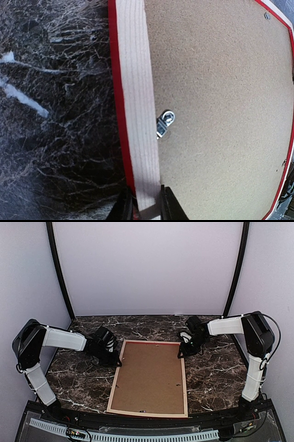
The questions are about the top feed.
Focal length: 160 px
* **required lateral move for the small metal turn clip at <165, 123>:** Right
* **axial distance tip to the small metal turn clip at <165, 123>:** 0.8 in
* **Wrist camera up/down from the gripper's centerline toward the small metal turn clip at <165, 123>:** Up
